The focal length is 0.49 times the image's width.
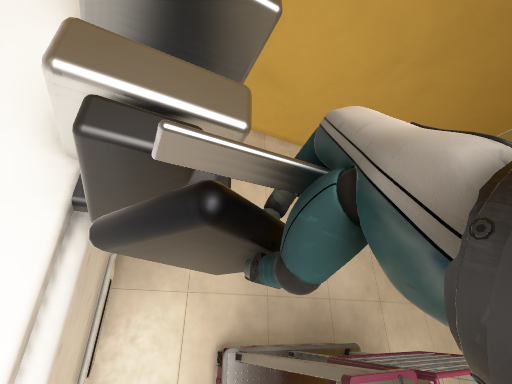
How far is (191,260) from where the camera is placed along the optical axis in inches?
6.75

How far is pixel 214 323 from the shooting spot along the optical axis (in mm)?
1289

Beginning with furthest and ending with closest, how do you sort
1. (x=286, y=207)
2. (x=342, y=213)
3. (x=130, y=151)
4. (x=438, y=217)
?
(x=286, y=207) > (x=130, y=151) > (x=342, y=213) > (x=438, y=217)

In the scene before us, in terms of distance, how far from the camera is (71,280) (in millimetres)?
267

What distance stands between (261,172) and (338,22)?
4.784ft

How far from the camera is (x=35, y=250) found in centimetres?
22.8

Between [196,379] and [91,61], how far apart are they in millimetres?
1355

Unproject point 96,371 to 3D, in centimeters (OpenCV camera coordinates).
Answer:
(-62.7, 70.6, 102.6)

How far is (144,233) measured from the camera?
0.411 feet

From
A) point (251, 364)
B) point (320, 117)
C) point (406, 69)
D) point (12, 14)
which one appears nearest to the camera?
point (12, 14)

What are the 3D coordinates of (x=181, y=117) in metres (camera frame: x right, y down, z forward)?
(-0.061, -0.061, 0.215)

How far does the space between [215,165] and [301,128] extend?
6.309 feet

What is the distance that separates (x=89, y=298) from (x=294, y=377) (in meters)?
1.13

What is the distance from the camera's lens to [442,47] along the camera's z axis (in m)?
1.36

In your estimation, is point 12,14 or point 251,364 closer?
point 12,14

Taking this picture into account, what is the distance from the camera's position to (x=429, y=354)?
42.55 inches

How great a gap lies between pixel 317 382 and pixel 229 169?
1506 mm

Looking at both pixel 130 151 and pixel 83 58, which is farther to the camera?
pixel 83 58

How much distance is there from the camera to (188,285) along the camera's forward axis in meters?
1.31

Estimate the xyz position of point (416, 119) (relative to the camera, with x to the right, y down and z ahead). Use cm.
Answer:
(113.2, -51.1, 183.9)

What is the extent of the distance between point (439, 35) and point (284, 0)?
80.5cm

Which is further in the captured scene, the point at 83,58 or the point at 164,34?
the point at 164,34

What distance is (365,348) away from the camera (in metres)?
1.62
